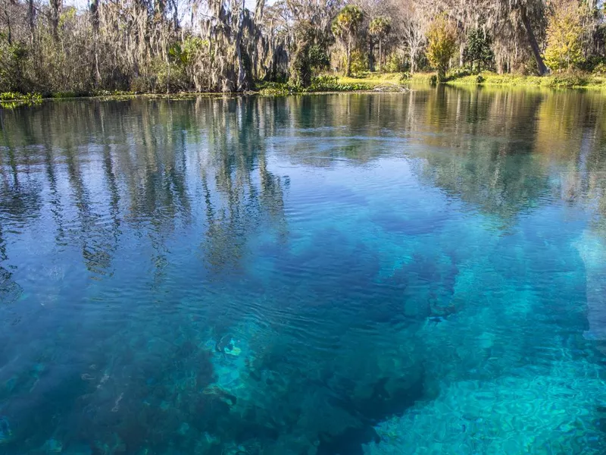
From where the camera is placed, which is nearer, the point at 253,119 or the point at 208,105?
the point at 253,119

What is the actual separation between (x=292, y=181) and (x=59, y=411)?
8238 mm

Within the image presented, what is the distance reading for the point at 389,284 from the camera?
261 inches

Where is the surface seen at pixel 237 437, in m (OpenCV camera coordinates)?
(-0.56, 1.81, 4.13)

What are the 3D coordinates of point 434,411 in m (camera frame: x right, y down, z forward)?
(1.21, 1.69, 4.43)

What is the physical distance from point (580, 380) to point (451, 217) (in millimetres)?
4577

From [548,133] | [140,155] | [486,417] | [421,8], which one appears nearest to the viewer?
[486,417]

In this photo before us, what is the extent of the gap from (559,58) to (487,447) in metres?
53.1

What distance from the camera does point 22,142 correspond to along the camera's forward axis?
1770 cm

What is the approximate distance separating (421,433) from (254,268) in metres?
3.56

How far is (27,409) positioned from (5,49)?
40.8 metres

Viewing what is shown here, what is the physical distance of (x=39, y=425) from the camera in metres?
4.23

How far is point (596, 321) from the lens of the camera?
571cm

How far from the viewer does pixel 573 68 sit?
4812cm

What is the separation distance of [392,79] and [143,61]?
30794mm

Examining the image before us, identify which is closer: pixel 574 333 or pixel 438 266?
pixel 574 333

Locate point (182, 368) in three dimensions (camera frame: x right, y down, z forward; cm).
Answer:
(-124, 145, 495)

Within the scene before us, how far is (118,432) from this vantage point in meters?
4.14

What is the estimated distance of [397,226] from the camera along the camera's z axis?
8.73 metres

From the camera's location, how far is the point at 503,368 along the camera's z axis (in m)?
5.02

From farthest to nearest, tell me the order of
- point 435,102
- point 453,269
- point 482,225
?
point 435,102 → point 482,225 → point 453,269

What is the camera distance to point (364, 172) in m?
12.9

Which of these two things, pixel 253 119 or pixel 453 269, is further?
pixel 253 119
